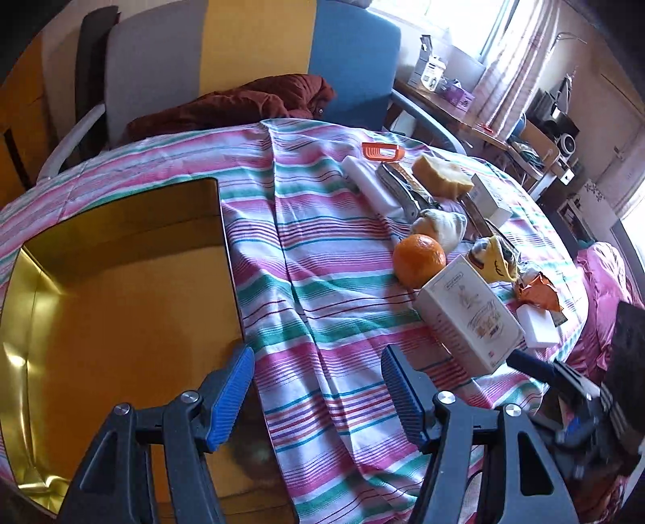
Prompt: between the sponge at column 442, row 171 and the yellow sock ball at column 496, row 256 which is further from camera
(a) the sponge (b) the yellow sock ball
Response: a

Prompt: between the tall white carton at column 470, row 315 and the small white box at column 492, row 198 which is further from camera
(a) the small white box (b) the tall white carton
Response: a

Prompt: between the spot at pixel column 331, row 95 and the striped cloth at column 323, row 282 which is further from camera
(a) the spot at pixel column 331, row 95 (b) the striped cloth at column 323, row 282
Response: a

Prompt: between the dark red garment at column 242, row 105 and the spot at pixel column 167, row 296 which is further from camera
(a) the dark red garment at column 242, row 105 (b) the spot at pixel column 167, row 296
Response: a

Prompt: between the spot at pixel column 378, row 354 and the spot at pixel column 424, row 399 which is further from camera
(a) the spot at pixel column 424, row 399 (b) the spot at pixel column 378, row 354
Response: b

Prompt: between the spot at pixel column 351, row 400 and the spot at pixel column 173, row 246 which is further from camera
(a) the spot at pixel column 173, row 246 (b) the spot at pixel column 351, row 400
Response: a

Prompt: please estimate depth for the spot at pixel column 294, row 307
(a) 131 mm (b) 210 mm
Response: b

Prompt: The striped cloth at column 323, row 282 and the dark red garment at column 242, row 105: distance?
(a) 482 mm (b) 105 mm (c) 225 mm
Response: a

